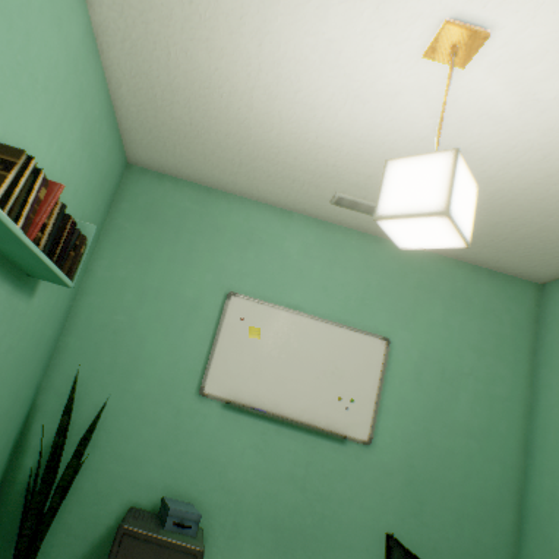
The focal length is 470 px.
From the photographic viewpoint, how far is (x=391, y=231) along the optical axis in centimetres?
140

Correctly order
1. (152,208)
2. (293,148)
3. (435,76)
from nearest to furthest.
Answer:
1. (435,76)
2. (293,148)
3. (152,208)

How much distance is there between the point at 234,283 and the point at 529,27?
1.84 m

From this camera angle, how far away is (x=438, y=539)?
2658 millimetres

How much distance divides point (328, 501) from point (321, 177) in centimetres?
174

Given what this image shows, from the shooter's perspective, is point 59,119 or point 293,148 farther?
point 293,148

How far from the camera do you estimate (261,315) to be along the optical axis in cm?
278

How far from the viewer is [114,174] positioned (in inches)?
105

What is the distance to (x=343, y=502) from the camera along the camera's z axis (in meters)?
2.61

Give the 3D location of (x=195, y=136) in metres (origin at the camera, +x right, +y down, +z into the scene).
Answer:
(-0.45, -0.76, 2.42)

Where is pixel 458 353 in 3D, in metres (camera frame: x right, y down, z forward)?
(1.05, 0.44, 2.96)

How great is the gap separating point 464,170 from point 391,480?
1.95m

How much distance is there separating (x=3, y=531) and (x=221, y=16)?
2599 mm

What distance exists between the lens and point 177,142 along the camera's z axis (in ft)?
8.26

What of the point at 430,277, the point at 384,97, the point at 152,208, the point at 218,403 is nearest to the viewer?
the point at 384,97

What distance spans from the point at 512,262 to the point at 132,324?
7.49 ft

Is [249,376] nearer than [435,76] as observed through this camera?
No

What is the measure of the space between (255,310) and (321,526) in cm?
120

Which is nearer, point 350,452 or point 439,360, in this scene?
point 350,452

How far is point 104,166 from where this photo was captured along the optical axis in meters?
2.45

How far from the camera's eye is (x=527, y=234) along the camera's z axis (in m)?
2.63

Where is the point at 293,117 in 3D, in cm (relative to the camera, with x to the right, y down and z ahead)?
(5, -73, 211)

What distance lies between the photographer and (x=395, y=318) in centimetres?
294
